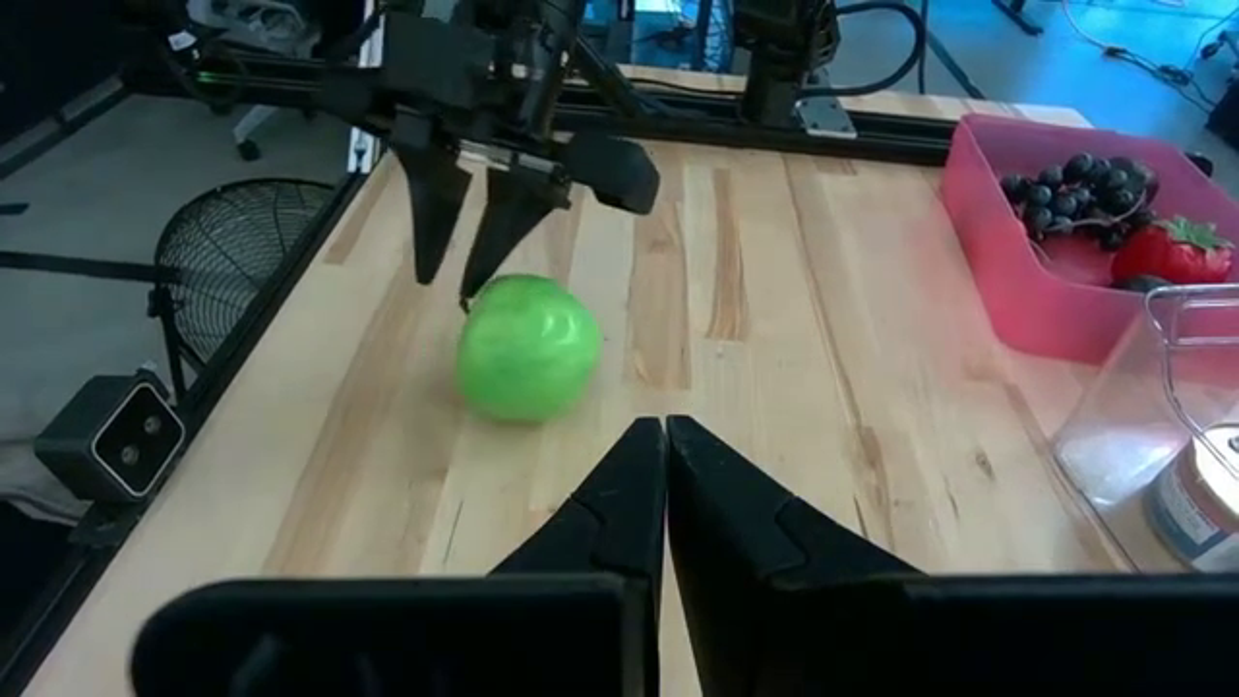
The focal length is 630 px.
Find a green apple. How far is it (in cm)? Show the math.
Location: (531, 335)
Edge pixels: (503, 419), (554, 281)
Apparent span = √((554 − 503)² + (419 − 281)²) = 147 px
True span ≈ 7.9 cm
Distance = focal length × true span / apparent span = 630 × 7.9 / 147 = 33.9 cm
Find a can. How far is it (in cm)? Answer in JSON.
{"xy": [1193, 490], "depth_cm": 31.6}
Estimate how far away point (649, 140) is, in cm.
62.7
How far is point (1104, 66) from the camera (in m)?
3.419
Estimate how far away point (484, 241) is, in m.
0.337
